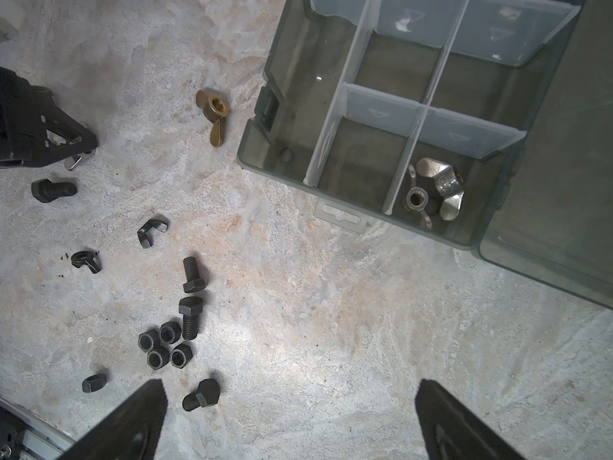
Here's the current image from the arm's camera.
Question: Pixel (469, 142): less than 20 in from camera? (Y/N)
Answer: Y

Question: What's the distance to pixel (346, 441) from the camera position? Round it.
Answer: It's about 10 in away.

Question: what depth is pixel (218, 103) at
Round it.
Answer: 11 in or so.

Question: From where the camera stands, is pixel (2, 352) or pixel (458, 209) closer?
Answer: Pixel (458, 209) is closest.

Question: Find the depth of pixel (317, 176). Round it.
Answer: It's 10 in away.

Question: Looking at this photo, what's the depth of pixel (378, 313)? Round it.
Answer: Somewhere near 10 in.

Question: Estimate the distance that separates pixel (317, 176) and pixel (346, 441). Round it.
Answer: The distance is about 10 in.

